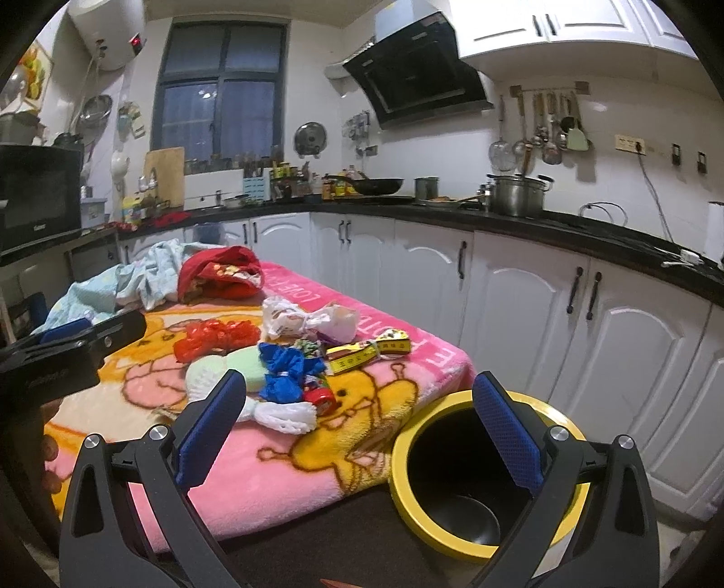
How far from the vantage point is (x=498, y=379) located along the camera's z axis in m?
0.825

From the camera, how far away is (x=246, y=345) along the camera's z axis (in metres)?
0.366

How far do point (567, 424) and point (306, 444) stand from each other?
35.0 cm

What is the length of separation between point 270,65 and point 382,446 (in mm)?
2823

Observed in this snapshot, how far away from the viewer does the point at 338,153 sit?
2.251m

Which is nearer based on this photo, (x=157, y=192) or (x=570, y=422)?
(x=570, y=422)

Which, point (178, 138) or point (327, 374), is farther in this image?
point (178, 138)

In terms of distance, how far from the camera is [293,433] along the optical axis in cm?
23.2

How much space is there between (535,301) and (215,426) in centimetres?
81.0

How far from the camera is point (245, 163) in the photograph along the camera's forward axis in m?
1.917

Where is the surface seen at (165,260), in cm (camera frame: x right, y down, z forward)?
(-50.6, -9.5, 59.1)

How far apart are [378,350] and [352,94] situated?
2.441 m

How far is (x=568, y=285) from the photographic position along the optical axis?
57.8 centimetres

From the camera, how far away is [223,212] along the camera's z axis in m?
1.503

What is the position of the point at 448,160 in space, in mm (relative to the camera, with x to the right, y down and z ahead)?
(511, -787, 1406)

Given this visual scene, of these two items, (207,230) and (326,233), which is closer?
(207,230)

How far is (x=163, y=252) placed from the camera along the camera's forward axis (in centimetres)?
60.3

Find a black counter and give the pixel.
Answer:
(565, 225)
